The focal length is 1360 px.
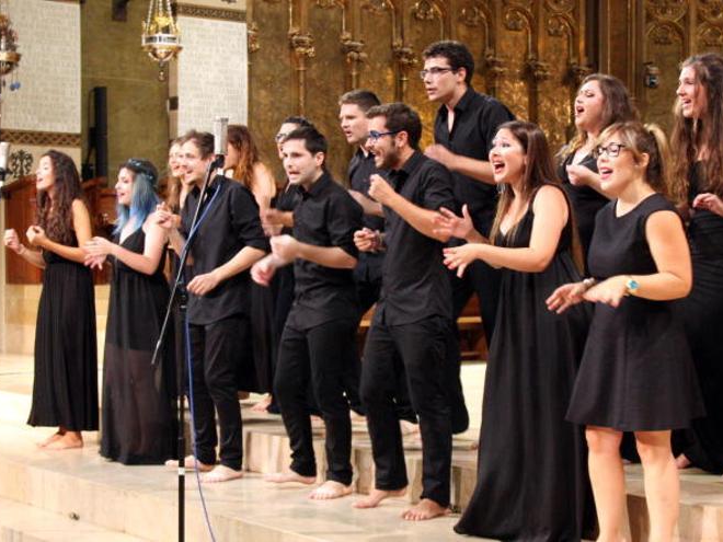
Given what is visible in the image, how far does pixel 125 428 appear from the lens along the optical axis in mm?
6527

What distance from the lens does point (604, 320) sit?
408cm

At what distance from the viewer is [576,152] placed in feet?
16.1

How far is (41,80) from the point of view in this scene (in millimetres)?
11144

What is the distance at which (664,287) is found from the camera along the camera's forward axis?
153 inches

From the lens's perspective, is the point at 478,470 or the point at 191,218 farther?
the point at 191,218

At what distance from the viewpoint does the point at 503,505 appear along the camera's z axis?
4.56 m

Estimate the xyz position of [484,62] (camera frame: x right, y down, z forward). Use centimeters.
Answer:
(114, -192, 1254)

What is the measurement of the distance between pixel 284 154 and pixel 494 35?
743cm

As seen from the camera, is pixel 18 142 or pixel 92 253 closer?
pixel 92 253

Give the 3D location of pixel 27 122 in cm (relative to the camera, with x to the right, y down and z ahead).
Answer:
(-273, -122, 1104)

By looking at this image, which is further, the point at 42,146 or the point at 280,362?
the point at 42,146

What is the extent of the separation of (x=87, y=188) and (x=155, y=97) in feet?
8.83

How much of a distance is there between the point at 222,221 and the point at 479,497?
199 centimetres

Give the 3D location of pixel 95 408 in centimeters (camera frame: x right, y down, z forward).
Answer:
(-137, 71, 697)

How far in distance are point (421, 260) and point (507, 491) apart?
35.4 inches

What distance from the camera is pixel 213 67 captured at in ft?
36.3

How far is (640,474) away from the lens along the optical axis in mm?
4864

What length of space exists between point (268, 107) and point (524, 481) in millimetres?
7308

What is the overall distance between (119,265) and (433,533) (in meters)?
2.49

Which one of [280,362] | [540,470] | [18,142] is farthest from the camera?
[18,142]

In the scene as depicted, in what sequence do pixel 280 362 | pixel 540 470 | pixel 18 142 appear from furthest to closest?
pixel 18 142
pixel 280 362
pixel 540 470

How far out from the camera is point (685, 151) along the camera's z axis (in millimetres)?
4806
